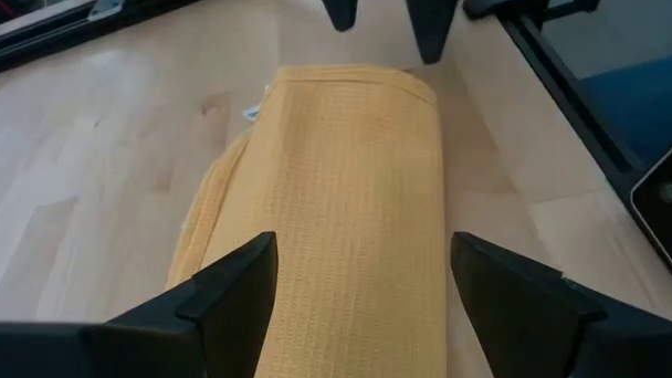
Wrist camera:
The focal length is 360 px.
**Question:** From the camera, how far is point (x=536, y=48), in centimetres?
**Answer:** roughly 27.9cm

**Question:** From the camera, how far is point (x=224, y=355), in centimetres?
**Answer:** roughly 6.7cm

**Question:** From the camera, how far is point (x=634, y=313), in centimetres?
**Answer:** roughly 6.0cm

